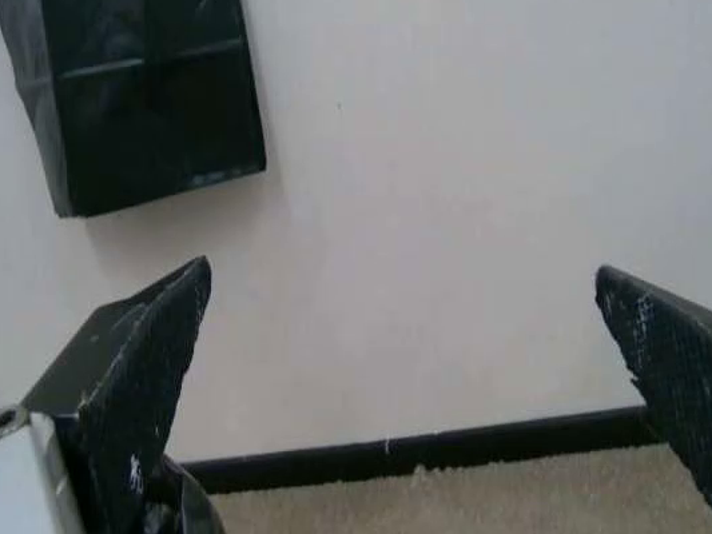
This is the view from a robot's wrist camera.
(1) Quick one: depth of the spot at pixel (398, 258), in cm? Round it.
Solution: Maybe 59 centimetres.
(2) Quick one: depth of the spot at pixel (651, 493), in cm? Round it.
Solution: Maybe 62 centimetres.
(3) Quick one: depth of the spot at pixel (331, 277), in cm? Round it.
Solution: Maybe 61 centimetres.
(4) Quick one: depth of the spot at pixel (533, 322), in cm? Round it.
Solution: Maybe 61 centimetres.
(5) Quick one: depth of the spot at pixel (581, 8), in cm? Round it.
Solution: Maybe 48 centimetres.
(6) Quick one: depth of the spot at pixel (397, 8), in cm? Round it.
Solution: Maybe 49 centimetres.
